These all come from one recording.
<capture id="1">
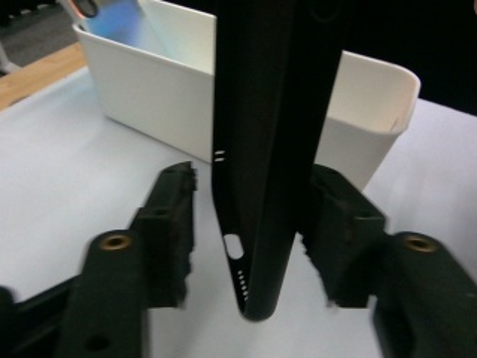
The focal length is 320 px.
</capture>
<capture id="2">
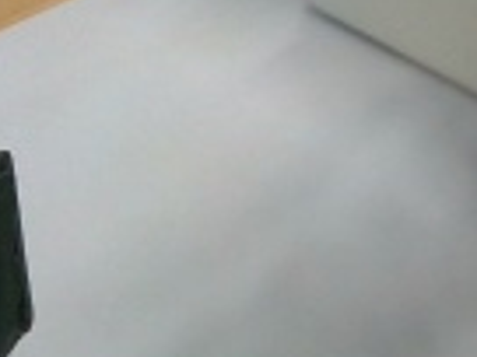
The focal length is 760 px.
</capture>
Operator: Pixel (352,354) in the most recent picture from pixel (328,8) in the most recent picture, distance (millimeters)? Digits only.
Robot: 190
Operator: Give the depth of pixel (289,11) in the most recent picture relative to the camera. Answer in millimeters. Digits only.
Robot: 395
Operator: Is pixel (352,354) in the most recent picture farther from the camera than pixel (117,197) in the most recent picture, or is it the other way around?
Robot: pixel (117,197) in the most recent picture
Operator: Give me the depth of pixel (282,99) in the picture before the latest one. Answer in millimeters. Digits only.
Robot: 58
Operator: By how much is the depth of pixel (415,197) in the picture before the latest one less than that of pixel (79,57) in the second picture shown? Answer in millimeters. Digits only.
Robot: 81
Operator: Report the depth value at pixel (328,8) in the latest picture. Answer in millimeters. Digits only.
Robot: 376
